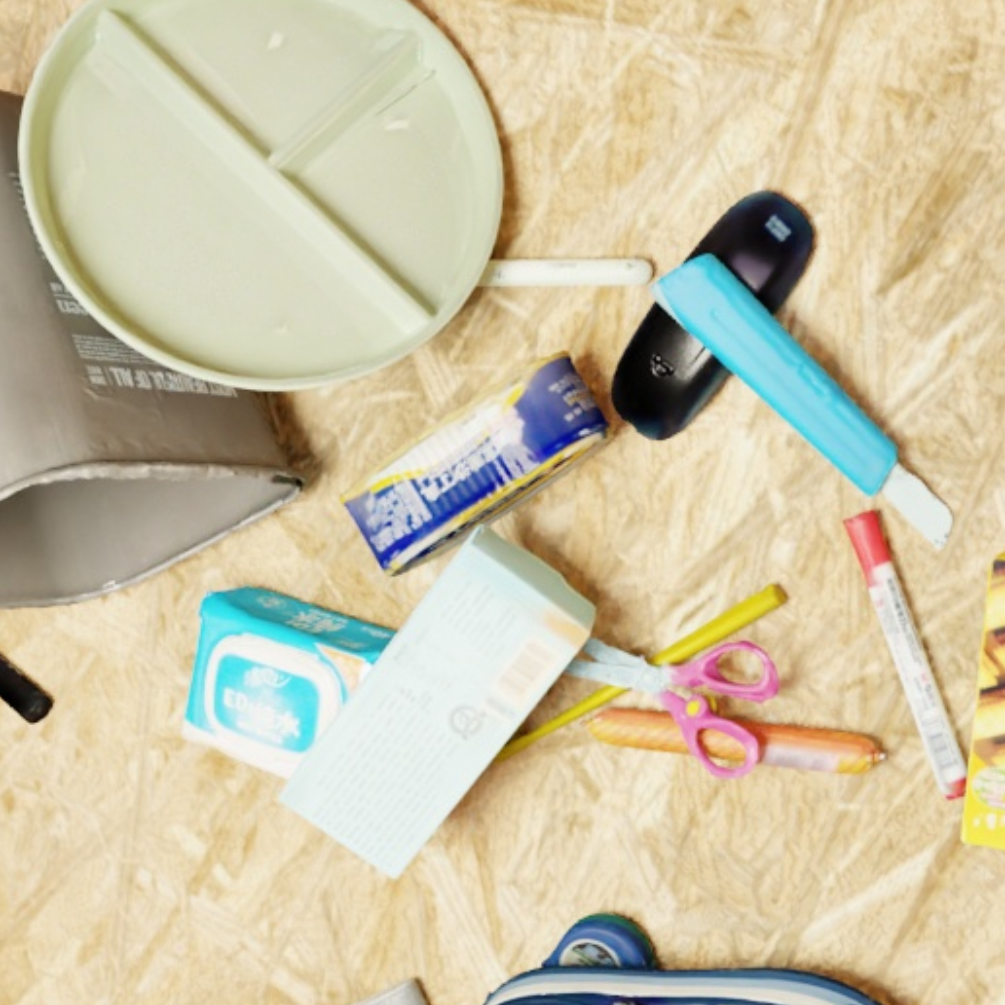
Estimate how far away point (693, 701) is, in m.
0.89
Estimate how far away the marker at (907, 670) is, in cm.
86.1
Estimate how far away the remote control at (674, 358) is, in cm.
86.6
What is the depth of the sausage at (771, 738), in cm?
90.5
